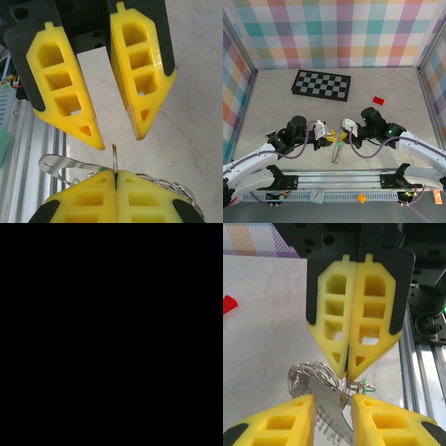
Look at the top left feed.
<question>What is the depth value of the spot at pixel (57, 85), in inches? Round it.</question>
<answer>about 4 in</answer>
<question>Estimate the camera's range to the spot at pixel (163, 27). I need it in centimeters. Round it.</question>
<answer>about 8 cm</answer>
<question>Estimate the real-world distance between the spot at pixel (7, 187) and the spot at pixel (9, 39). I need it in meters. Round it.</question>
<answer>about 0.27 m</answer>
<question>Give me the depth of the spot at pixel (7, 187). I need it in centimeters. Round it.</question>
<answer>about 28 cm</answer>
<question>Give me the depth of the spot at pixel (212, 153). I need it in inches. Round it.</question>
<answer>about 11 in</answer>
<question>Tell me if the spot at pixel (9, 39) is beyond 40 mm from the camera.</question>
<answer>yes</answer>
